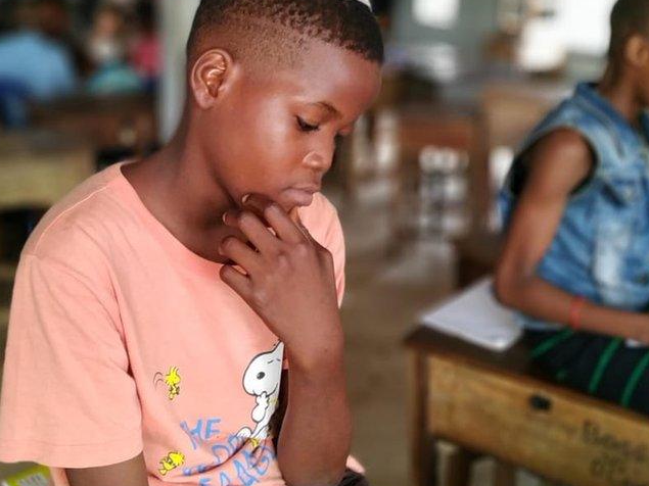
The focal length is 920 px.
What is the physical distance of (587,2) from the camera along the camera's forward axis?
6.38 meters

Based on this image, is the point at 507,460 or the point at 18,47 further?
the point at 18,47

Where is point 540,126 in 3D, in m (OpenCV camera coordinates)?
(0.40, -0.22, 1.75)

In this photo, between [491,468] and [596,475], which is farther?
[491,468]

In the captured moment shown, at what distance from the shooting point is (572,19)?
6.42m

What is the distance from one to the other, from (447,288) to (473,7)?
535cm

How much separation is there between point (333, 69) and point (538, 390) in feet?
3.03

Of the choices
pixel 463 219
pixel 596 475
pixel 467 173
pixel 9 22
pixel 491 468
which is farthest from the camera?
pixel 9 22

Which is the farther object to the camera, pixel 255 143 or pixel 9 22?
pixel 9 22

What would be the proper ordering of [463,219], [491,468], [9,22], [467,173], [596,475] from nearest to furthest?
1. [596,475]
2. [491,468]
3. [467,173]
4. [463,219]
5. [9,22]

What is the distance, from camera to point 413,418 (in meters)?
1.94

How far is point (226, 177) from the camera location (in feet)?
3.54

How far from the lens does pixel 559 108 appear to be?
5.68ft

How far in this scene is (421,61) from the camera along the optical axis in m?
6.70

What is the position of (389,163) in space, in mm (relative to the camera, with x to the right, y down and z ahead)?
(481, -583, 6851)

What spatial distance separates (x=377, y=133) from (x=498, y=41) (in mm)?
1208

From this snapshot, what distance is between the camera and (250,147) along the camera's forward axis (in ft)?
3.42

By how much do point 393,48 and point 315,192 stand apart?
21.5 ft

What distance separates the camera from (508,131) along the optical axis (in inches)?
140

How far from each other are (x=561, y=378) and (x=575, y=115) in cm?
48

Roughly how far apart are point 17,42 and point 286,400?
4384 millimetres

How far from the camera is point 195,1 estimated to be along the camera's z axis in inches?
165

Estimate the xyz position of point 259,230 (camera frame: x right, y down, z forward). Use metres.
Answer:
(-0.07, -0.01, 1.04)
